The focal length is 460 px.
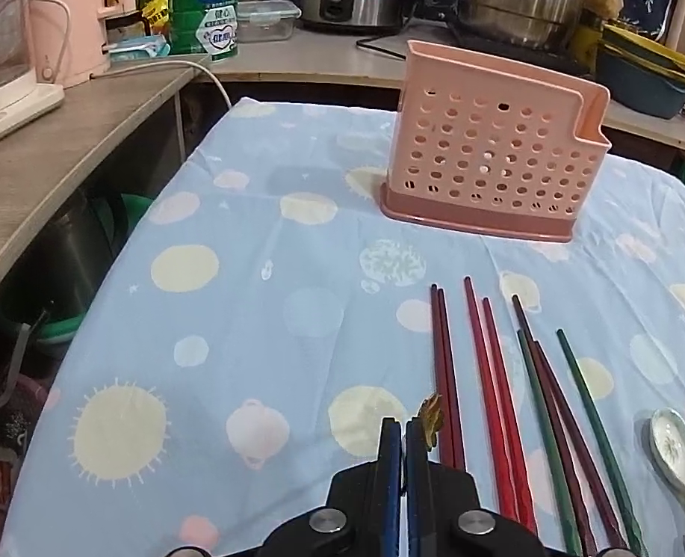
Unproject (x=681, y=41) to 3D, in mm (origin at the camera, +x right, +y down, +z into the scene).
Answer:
(888, -678, 876)

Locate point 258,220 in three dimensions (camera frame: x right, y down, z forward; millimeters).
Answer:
(-69, -47, 371)

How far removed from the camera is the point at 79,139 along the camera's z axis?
0.416m

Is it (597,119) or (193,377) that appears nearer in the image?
(193,377)

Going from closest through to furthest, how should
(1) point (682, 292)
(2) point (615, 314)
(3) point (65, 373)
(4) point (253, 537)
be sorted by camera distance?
(4) point (253, 537)
(3) point (65, 373)
(2) point (615, 314)
(1) point (682, 292)

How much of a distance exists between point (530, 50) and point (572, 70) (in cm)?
9.8

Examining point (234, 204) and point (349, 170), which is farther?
point (349, 170)

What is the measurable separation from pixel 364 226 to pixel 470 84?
14.2 centimetres

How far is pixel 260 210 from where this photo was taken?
0.382 metres

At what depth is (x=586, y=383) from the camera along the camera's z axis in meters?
0.270

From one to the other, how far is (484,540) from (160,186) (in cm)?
81.5

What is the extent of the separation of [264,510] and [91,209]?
557mm

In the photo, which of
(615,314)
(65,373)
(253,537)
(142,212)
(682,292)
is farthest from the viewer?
(142,212)

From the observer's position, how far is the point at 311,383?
0.861 ft

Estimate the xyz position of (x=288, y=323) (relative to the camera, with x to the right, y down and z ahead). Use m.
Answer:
(-0.035, 0.029, 0.296)

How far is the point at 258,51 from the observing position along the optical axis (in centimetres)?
76.3

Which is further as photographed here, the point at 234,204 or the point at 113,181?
the point at 113,181

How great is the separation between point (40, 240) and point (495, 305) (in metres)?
0.556

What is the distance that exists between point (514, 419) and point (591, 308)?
13.6cm

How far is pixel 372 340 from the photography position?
0.290 metres

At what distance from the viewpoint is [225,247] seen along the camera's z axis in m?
0.348

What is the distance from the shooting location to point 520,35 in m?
0.783

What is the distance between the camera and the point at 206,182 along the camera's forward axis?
413mm
